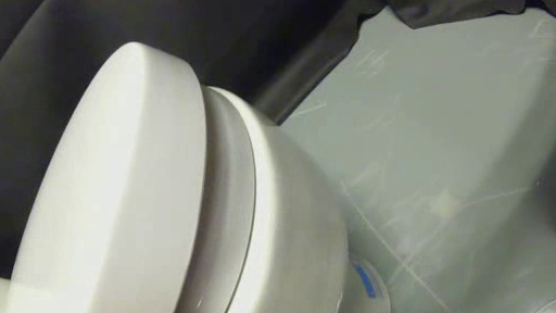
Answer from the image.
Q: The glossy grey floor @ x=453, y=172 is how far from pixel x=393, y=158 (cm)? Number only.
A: 14.8
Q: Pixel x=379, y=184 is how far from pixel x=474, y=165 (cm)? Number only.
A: 21.7
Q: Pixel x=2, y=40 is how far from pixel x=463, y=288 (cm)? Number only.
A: 101.2
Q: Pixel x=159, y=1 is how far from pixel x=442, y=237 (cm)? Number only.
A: 77.8
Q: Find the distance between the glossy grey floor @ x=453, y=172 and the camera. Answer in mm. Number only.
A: 618
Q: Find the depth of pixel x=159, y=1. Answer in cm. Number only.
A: 67.5
